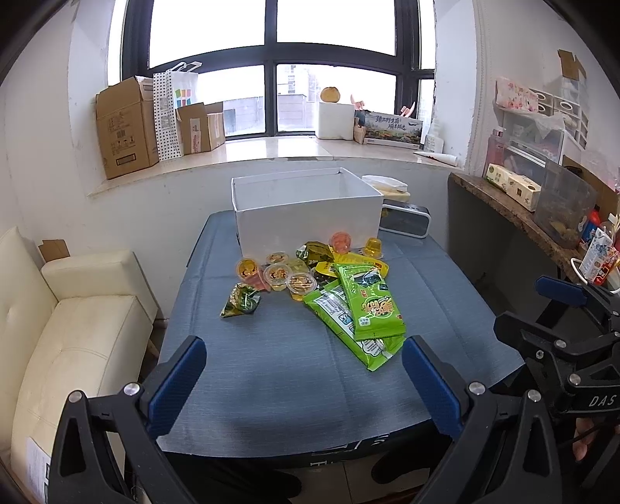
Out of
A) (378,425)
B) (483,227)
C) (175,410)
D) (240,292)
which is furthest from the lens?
(483,227)

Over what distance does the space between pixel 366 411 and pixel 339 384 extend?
49 millimetres

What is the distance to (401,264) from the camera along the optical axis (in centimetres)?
45.6

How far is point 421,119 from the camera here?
36.92 inches

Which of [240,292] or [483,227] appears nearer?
[240,292]

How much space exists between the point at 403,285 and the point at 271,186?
0.384 metres

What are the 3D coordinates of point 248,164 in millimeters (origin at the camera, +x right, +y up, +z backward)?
(-170, 305, -643)

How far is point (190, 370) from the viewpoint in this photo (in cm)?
9.0

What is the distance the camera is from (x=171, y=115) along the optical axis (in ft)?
2.240

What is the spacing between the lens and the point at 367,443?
220 millimetres

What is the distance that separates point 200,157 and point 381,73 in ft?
3.428

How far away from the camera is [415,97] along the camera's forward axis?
3.077 feet

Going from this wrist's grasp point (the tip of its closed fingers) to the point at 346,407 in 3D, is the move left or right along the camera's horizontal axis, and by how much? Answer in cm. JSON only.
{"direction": "right", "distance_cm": 4.8}

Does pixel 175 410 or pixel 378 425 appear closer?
pixel 175 410

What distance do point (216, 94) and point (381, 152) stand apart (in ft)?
2.842

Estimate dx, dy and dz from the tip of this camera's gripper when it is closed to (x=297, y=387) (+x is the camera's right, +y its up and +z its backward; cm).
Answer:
(-1.1, -11.1, -13.4)

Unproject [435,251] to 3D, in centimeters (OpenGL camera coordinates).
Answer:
(30.3, 3.9, -49.8)

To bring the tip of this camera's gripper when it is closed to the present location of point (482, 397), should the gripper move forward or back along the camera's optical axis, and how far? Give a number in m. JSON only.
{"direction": "back", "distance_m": 0.073}

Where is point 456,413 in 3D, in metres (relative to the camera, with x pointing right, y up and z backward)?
(0.051, -0.050, -0.058)

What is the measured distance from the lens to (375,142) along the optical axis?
0.925 metres

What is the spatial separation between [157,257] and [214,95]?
0.843 m

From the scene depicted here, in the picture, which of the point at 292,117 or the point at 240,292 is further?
the point at 292,117

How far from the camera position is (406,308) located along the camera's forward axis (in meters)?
0.364

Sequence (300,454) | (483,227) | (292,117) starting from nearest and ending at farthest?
(300,454) < (483,227) < (292,117)

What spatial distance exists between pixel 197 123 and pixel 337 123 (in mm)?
601

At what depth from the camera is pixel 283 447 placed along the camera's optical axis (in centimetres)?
20.5

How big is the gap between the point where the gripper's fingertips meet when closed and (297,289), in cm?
23.1
